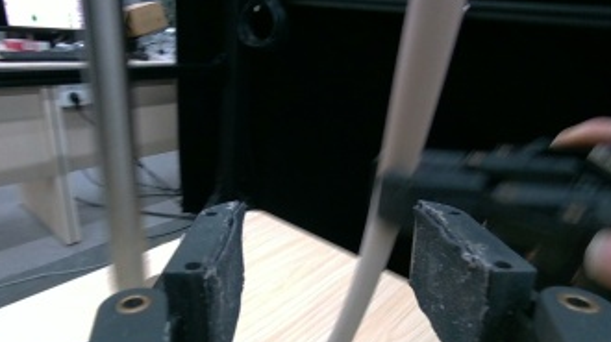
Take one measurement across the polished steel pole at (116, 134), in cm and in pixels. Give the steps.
Real span: about 1.3 cm
Edge pixels: (99, 136), (132, 133)
Span in the image = sqrt((132 - 99)^2 + (136 - 133)^2) = 33 px
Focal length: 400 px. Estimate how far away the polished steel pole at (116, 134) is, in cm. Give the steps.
Distance = focal length * real span / span in the image = 400 * 1.3 / 33 = 15.8 cm
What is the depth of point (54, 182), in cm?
151.6
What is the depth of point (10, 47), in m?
1.452
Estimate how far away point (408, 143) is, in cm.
16.1
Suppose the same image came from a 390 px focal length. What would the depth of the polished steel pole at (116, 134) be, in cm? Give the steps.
Distance = focal length * real span / span in the image = 390 * 1.3 / 33 = 15.4 cm
